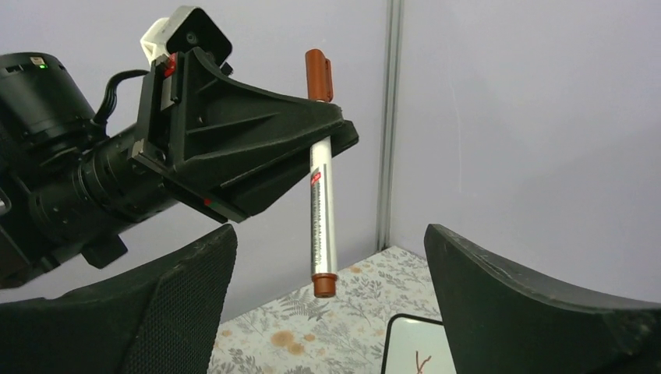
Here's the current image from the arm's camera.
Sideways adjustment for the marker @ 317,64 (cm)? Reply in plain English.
0.8 centimetres to the left, more or less.
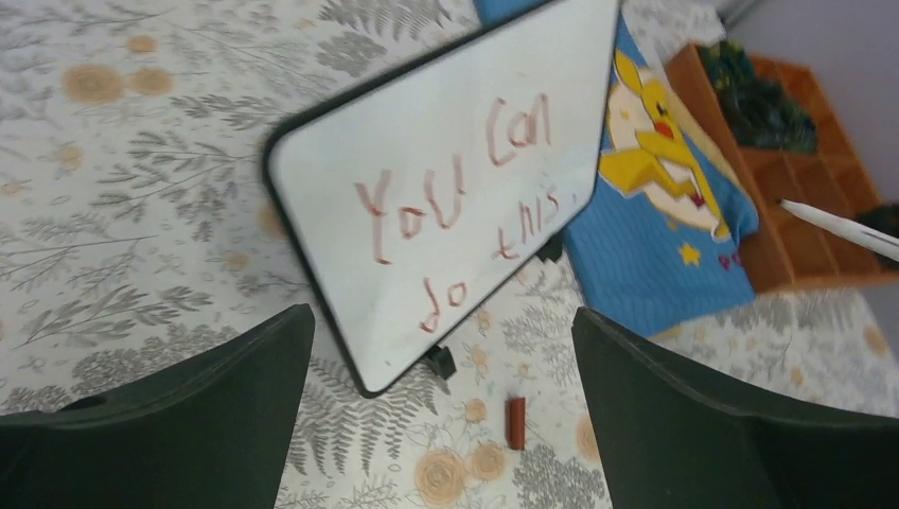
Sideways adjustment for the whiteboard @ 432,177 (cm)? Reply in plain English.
1.0 centimetres to the left, more or less.
